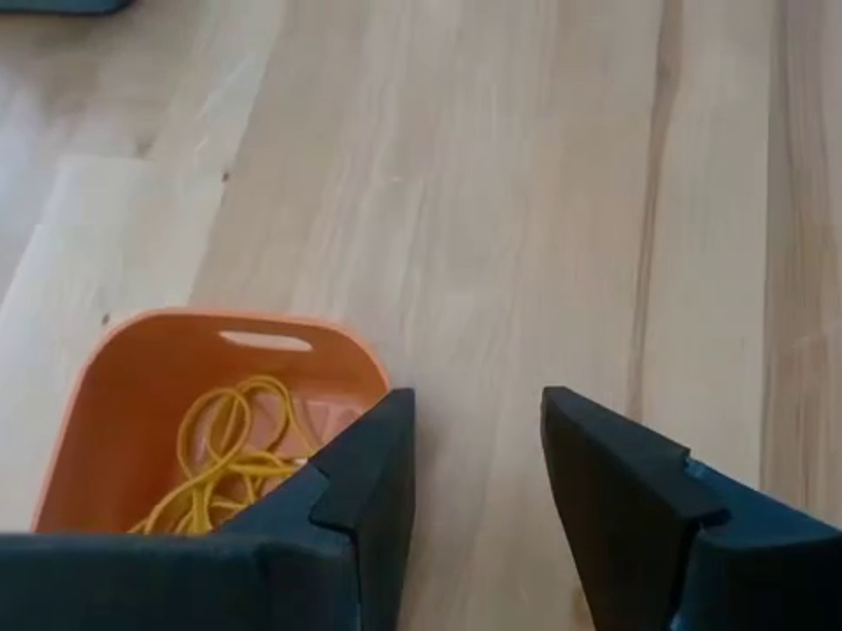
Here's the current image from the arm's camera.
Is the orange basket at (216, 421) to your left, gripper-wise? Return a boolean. True
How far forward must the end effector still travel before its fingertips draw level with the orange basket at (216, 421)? 10.0 centimetres.
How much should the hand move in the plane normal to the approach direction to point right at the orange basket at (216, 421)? Left by 9.2 centimetres and down by 5.8 centimetres.
